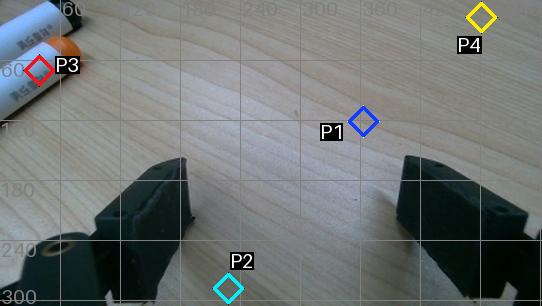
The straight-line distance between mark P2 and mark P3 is 5 inches.
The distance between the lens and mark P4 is 6 inches.
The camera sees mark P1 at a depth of 5 inches.
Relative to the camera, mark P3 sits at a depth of 5 inches.
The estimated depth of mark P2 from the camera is 4 inches.
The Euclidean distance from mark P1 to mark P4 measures 4 inches.
